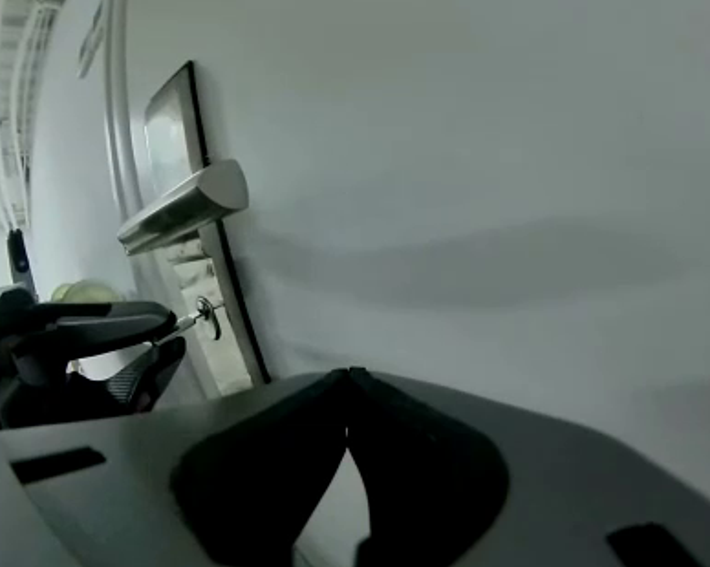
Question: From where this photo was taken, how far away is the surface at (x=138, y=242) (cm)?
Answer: 13.3

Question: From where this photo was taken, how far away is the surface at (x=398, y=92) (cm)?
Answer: 10.5

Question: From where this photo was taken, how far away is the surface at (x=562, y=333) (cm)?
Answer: 11.2

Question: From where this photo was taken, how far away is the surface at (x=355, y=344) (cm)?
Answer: 16.7

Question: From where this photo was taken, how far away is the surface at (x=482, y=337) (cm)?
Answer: 13.0

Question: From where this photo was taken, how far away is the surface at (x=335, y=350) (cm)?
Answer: 17.6

